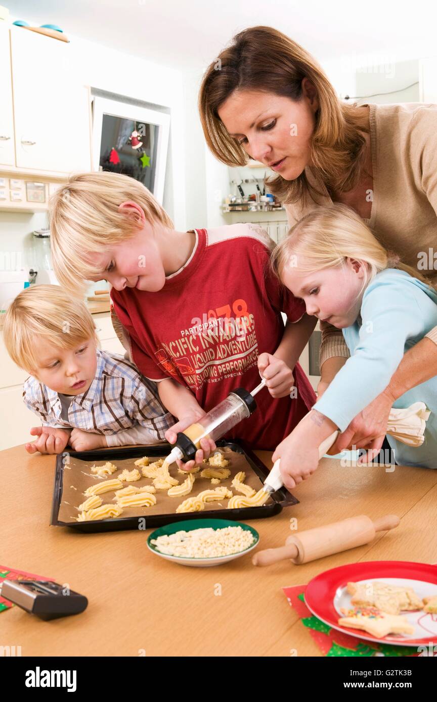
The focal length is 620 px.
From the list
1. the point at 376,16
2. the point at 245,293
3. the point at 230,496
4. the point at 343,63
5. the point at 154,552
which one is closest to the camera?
the point at 154,552

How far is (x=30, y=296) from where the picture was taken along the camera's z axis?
1618 mm

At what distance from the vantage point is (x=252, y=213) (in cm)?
605

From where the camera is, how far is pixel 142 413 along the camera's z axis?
1.67 m

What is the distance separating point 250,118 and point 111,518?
33.9 inches

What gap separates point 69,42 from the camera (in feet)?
13.4

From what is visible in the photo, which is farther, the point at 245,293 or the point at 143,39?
the point at 143,39

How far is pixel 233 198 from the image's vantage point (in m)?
5.93

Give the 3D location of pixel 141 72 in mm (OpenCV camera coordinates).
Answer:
(-644, -2339, 5238)

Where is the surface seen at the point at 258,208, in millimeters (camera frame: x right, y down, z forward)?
(378, -1338, 5859)

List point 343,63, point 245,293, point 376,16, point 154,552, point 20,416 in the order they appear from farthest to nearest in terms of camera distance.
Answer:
point 343,63
point 376,16
point 20,416
point 245,293
point 154,552

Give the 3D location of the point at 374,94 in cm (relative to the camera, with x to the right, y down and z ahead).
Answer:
(136, -225, 545)

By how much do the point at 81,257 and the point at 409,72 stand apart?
4826 mm

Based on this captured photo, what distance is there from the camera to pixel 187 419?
1.44 metres

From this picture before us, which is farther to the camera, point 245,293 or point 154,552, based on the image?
point 245,293

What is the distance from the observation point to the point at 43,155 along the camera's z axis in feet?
12.8

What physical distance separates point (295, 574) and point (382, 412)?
39cm

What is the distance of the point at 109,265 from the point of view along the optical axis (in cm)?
136

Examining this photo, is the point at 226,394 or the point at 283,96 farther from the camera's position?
the point at 226,394

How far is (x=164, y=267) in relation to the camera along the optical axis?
59.1 inches

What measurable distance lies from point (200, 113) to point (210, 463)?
32.5 inches

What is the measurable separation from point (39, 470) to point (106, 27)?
3.81m

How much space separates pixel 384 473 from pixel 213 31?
4080mm
